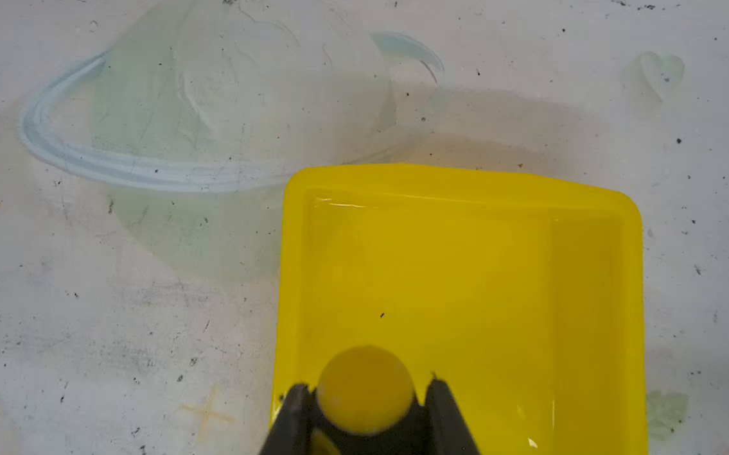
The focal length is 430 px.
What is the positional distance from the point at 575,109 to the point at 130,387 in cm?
33.5

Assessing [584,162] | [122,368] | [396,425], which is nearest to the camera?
[396,425]

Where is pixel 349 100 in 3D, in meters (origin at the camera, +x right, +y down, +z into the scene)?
(-0.010, -0.082, 0.287)

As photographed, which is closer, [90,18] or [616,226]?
[616,226]

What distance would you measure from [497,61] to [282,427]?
277 millimetres

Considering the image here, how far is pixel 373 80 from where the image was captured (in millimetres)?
289

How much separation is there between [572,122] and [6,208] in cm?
37.5

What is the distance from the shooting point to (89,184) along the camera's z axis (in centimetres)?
27.7

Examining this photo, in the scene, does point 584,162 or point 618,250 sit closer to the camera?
point 618,250

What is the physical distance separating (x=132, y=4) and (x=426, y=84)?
0.208 m

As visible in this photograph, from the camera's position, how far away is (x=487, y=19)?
0.968ft

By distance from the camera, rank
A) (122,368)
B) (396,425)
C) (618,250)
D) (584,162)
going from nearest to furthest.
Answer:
1. (396,425)
2. (618,250)
3. (122,368)
4. (584,162)

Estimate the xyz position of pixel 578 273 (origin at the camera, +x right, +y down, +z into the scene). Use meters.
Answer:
(0.127, 0.024, 0.261)

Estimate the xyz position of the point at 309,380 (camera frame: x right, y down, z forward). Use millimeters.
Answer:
(-32, 83, 272)

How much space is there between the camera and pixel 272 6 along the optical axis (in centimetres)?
28.7

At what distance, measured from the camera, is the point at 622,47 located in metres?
0.300

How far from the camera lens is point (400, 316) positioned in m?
0.281

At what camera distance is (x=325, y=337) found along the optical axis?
0.276 meters

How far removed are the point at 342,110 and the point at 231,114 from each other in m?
0.074

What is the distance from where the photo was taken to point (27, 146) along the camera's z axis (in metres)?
0.275

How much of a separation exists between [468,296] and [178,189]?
0.197 metres

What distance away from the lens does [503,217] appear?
0.283 meters
